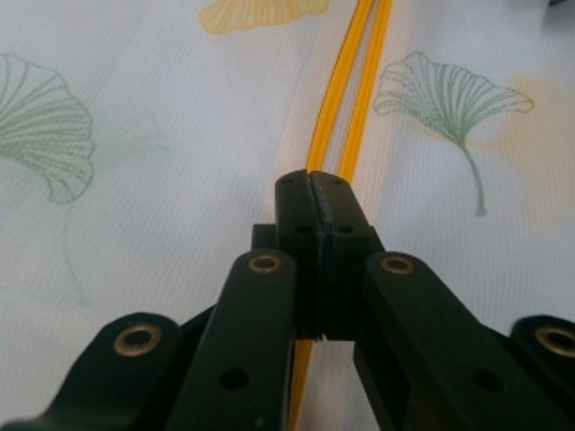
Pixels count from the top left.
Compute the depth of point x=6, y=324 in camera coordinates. 10.0 centimetres
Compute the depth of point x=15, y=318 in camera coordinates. 10.0 centimetres
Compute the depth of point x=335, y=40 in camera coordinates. 14.0 centimetres
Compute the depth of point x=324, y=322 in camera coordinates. 8.4 centimetres
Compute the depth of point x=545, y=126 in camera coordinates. 13.3 centimetres
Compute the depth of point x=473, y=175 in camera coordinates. 12.5 centimetres
